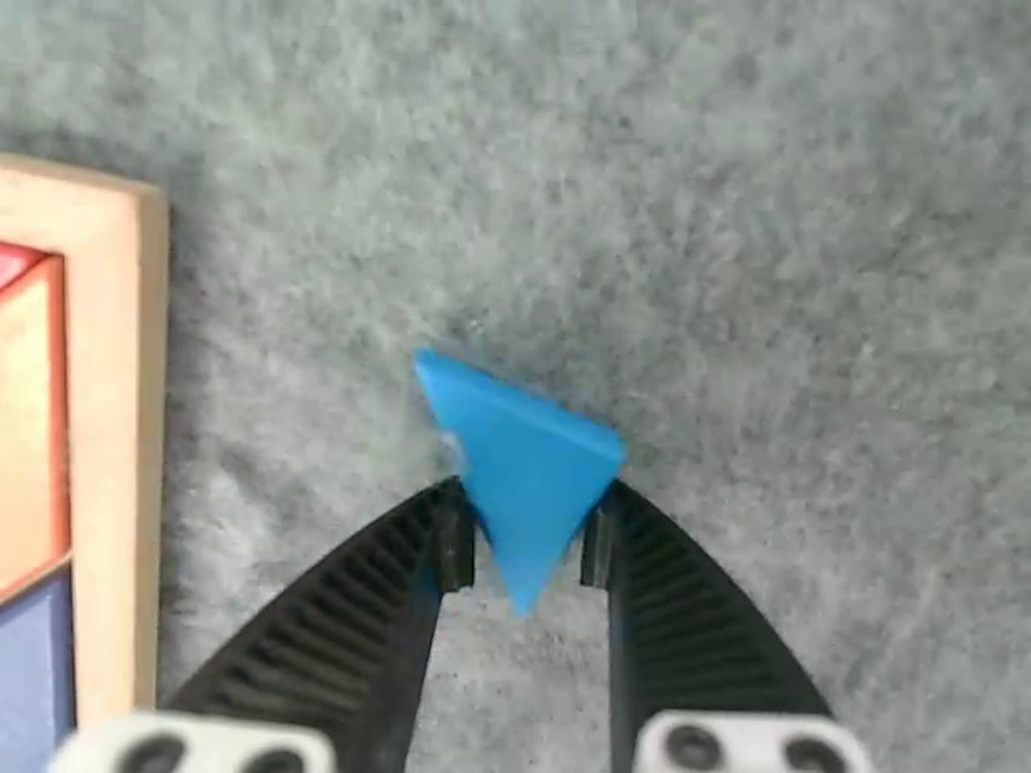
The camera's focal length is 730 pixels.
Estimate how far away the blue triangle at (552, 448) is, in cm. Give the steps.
Physical size ≈ 2.3 cm
Endpoints: (465, 485), (603, 427)
Apparent size = √((603 − 465)² + (485 − 427)²) = 150 px
Distance = focal length × physical size ÷ apparent size = 730 × 2.3 ÷ 150 = 11.2 cm
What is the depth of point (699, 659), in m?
0.086
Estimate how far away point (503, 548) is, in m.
0.116
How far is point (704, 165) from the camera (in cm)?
10.1
